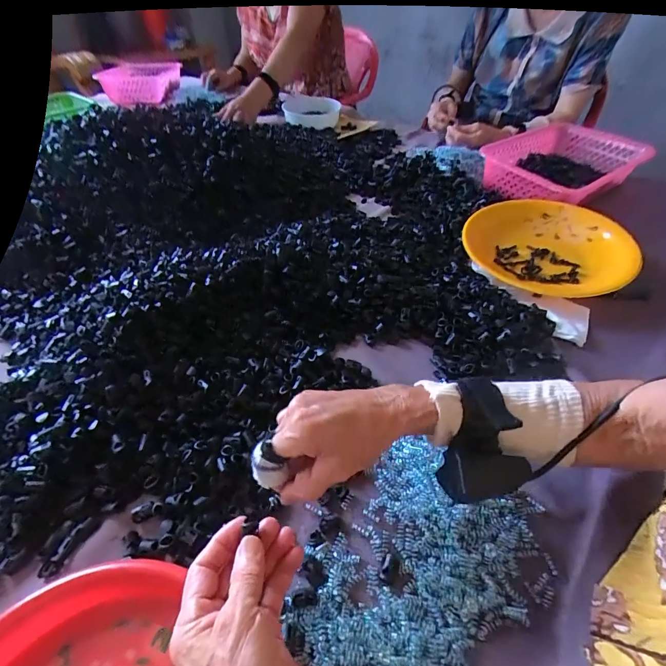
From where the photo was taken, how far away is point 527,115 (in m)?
1.019

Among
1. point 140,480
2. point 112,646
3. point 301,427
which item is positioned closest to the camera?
point 301,427

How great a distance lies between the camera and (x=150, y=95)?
1190mm

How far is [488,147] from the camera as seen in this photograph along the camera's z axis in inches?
28.87

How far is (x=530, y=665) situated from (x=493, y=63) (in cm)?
131.9

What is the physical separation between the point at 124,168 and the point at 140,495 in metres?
0.544

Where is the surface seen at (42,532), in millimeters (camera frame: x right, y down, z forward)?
(-257, 177, 326)

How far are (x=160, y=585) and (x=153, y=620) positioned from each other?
1.17 inches

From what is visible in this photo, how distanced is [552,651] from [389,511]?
0.481ft

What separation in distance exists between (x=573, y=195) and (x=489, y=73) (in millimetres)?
752

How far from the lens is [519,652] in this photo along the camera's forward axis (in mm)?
270

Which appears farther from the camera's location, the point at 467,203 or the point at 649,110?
the point at 649,110

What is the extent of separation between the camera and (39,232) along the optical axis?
0.571 metres

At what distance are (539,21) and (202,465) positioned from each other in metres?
1.123

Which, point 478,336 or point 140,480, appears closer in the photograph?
point 140,480

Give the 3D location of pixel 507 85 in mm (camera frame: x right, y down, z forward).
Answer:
(486, -690, 1027)

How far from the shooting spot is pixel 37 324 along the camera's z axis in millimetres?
485

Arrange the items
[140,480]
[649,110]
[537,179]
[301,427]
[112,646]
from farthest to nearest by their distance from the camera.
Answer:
1. [649,110]
2. [537,179]
3. [140,480]
4. [112,646]
5. [301,427]

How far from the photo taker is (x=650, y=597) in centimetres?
23.1

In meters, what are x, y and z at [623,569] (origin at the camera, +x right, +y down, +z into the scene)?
(0.207, 0.169, 0.262)

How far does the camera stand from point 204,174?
0.661 metres

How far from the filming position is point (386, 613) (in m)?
0.287

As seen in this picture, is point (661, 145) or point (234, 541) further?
point (661, 145)
